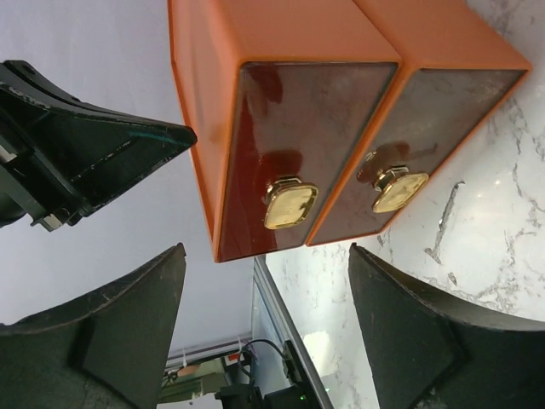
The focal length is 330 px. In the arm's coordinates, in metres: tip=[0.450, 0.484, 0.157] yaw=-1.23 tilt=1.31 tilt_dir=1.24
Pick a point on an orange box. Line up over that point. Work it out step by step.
Orange box: pixel (283, 80)
Going straight down, the gripper lands at: (489, 222)
Gap right in the image ≈ 0.009 m, ignoring height (the point only appears left of the landing spot because of the viewpoint)
Gap up in the image ≈ 0.072 m
Image right, in the arm's axes = (cos(yaw), sin(yaw)) = (cos(-1.23), sin(-1.23)) = (0.334, -0.942)
Image up, in the arm's axes = (-sin(yaw), cos(yaw)) = (0.942, 0.334)
Move = gap right · image right + gap up · image up = 0.009 · (0.334, -0.942) + 0.072 · (0.942, 0.334) = (0.071, 0.016) m
Goal = tip + move = (0.450, 0.484) + (0.071, 0.016) = (0.521, 0.500) m
Length of the move = √(0.071² + 0.016²) = 0.073 m
Lined up already (within 0.02 m)? 0.073 ≥ 0.02, so no
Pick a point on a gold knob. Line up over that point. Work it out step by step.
Gold knob: pixel (290, 196)
Going straight down, the gripper lands at: (489, 222)
Gap right in the image ≈ -0.027 m
Gap up in the image ≈ 0.019 m
Image right, in the arm's axes = (cos(yaw), sin(yaw)) = (cos(-1.23), sin(-1.23)) = (0.334, -0.942)
Image up, in the arm's axes = (-sin(yaw), cos(yaw)) = (0.942, 0.334)
Move = gap right · image right + gap up · image up = -0.027 · (0.334, -0.942) + 0.019 · (0.942, 0.334) = (0.009, 0.032) m
Goal = tip + move = (0.450, 0.484) + (0.009, 0.032) = (0.459, 0.516) m
Length of the move = √(0.009² + 0.032²) = 0.033 m
Lined up already (within 0.02 m)? 0.033 ≥ 0.02, so no
